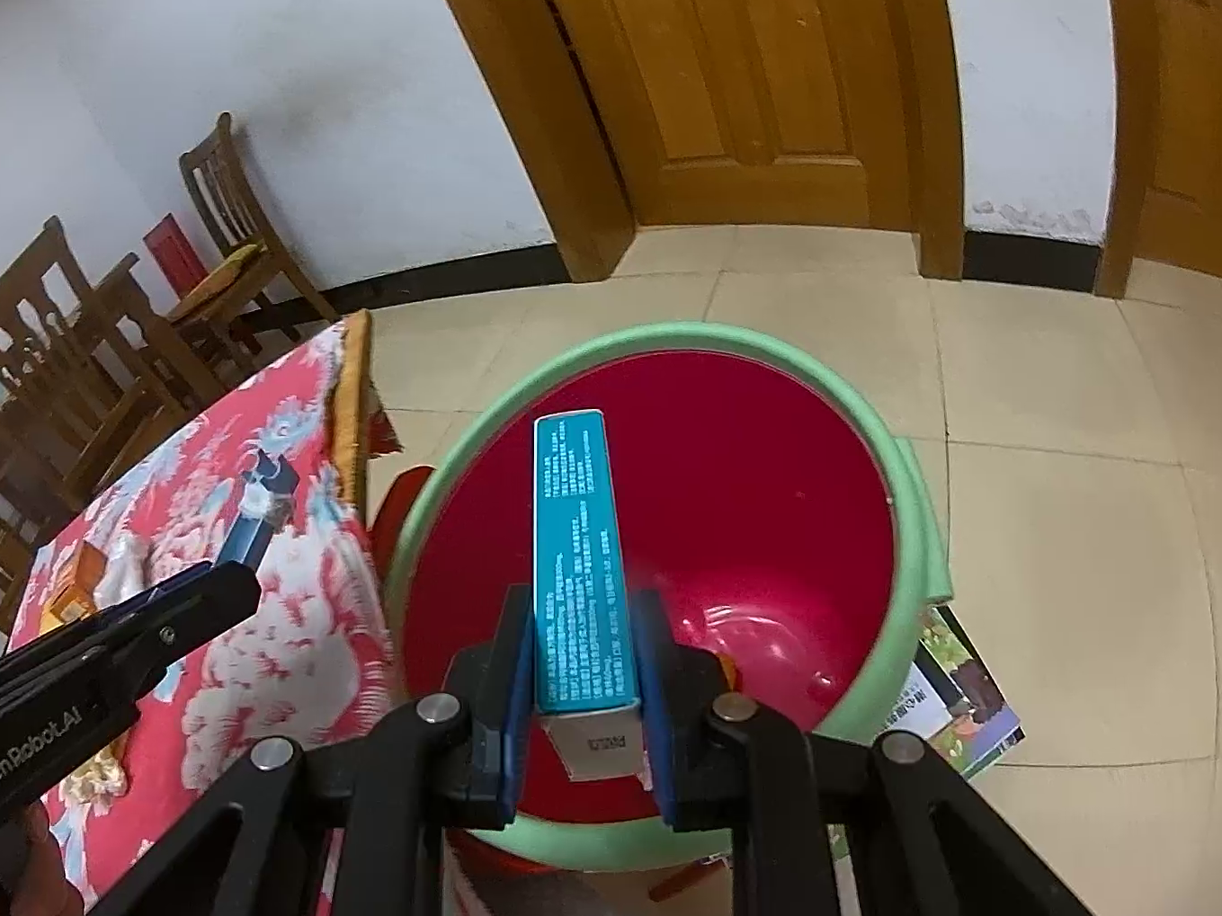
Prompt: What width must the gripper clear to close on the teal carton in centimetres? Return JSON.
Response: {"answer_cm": 1.9}

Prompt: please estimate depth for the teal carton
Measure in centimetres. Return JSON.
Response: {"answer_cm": 9.6}

